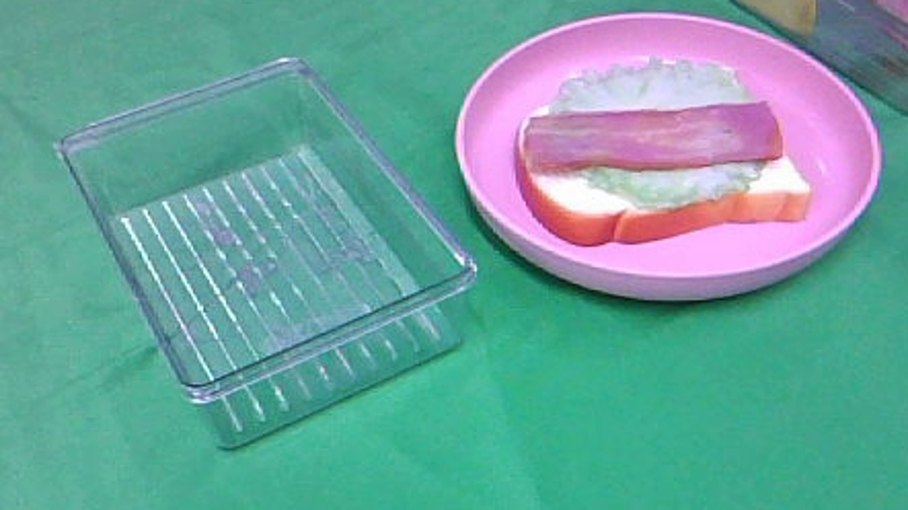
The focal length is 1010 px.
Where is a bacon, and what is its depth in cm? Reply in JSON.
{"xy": [713, 132], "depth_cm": 51.2}
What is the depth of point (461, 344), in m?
0.470
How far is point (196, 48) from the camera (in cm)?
63.4
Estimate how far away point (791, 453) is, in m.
0.425
